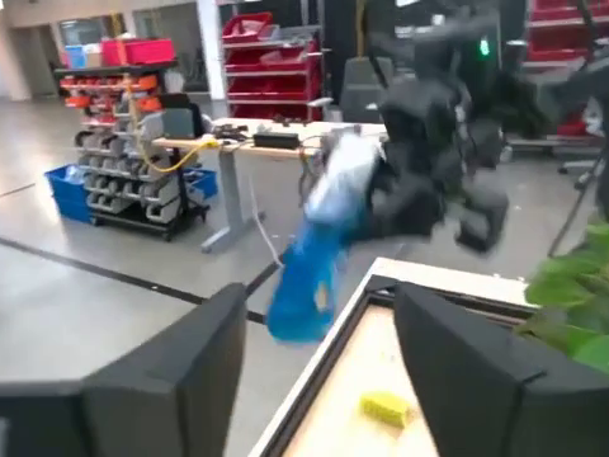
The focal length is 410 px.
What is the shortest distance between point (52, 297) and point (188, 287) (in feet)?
2.777

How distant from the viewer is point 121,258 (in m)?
2.886

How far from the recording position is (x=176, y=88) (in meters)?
2.725

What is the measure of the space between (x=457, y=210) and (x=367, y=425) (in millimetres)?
388

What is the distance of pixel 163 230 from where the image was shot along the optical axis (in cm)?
306.0

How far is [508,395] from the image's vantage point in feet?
0.203

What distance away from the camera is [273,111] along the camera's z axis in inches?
203.60

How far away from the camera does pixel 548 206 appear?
10.827 ft

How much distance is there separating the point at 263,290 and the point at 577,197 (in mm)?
2752

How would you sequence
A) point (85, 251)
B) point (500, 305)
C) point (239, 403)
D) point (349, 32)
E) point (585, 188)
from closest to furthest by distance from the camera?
point (500, 305) → point (239, 403) → point (85, 251) → point (585, 188) → point (349, 32)

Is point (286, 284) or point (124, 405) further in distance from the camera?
point (286, 284)

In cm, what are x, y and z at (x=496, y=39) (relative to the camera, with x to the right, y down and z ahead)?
(16.2, -16.0, 35.4)

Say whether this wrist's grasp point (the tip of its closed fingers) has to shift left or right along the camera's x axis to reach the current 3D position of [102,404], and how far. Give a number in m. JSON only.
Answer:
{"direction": "left", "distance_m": 0.025}

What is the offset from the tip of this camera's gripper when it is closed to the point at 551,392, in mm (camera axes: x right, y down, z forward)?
(28, 2, -54)

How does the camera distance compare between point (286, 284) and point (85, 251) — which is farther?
point (85, 251)

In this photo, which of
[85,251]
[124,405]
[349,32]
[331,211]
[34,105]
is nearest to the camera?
[124,405]

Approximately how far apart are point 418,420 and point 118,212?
10.510 ft

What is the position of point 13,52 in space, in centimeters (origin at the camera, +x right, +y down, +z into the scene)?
(-443.8, -268.2, 602.8)

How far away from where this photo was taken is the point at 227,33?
5040mm

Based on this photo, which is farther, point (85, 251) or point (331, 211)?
point (85, 251)

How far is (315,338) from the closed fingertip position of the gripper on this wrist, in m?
0.238

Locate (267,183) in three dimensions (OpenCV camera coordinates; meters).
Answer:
(-0.379, -0.452, 4.126)

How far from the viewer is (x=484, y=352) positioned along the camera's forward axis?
0.068 m

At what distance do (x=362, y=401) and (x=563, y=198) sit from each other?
3.526 meters

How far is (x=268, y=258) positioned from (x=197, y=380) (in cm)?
274.4

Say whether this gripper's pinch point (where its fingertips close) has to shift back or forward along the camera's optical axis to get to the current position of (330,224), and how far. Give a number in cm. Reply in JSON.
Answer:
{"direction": "forward", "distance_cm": 18.9}

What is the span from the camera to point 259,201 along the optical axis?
3.723m
